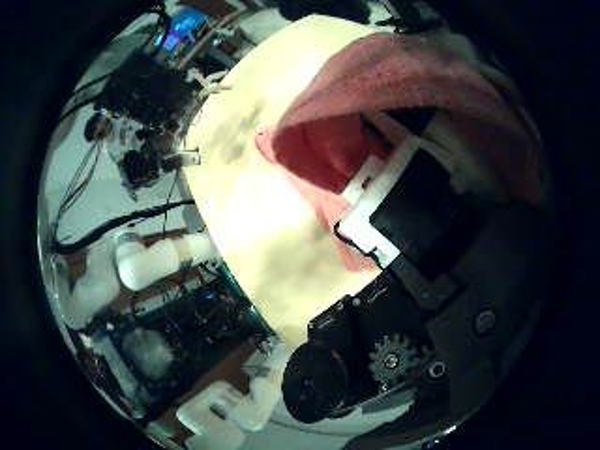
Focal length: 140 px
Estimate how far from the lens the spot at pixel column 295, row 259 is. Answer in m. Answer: 0.282 m
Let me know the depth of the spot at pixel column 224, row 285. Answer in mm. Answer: 485 mm
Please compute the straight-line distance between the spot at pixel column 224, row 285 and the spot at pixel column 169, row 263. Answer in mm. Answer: 263 mm
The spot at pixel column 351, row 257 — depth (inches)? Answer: 8.9 in
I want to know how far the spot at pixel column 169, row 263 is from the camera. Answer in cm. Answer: 27.1 cm
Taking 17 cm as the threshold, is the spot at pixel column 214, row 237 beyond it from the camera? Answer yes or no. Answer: yes
